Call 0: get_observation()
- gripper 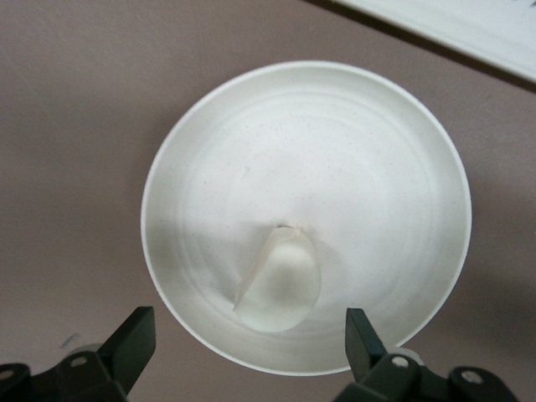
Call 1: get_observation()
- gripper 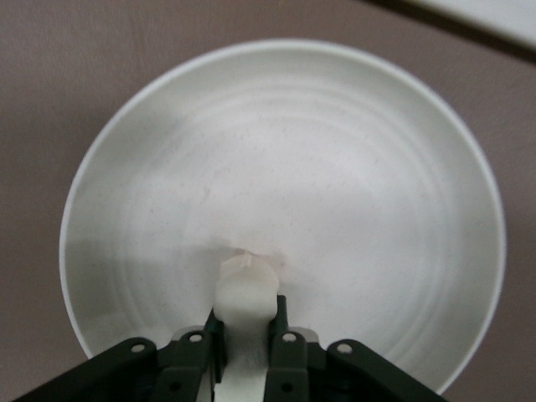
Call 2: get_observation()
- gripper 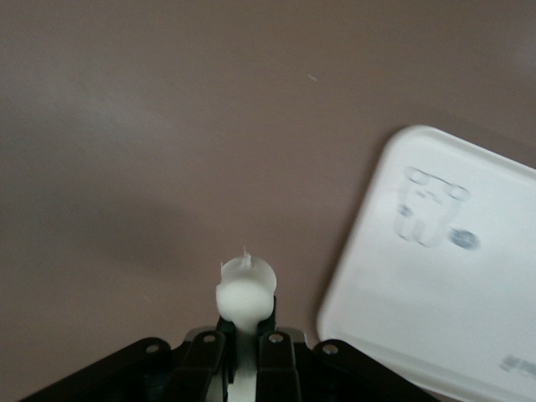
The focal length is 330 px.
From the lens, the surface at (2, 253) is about 27.9 centimeters away.
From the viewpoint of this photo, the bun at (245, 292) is 13.2 centimeters away.
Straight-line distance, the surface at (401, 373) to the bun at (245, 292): 25.0 centimeters.
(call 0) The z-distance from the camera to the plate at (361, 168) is 20.8 centimeters.
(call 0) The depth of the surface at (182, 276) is 21.8 centimeters.
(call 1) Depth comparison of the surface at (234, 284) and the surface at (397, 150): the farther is the surface at (397, 150).
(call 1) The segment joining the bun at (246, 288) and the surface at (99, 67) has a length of 11.8 centimeters.
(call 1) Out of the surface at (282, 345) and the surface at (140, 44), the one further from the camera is the surface at (140, 44).
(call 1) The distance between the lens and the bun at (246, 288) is 13.2 centimeters.
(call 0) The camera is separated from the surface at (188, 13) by 18.9 centimeters.
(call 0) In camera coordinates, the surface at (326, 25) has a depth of 19.0 centimeters.
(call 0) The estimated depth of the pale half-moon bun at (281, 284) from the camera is 21.1 centimeters.
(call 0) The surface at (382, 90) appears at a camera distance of 19.3 centimeters.
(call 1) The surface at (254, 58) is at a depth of 14.2 centimeters.
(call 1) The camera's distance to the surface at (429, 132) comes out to 15.0 centimeters.
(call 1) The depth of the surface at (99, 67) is 14.5 centimeters.
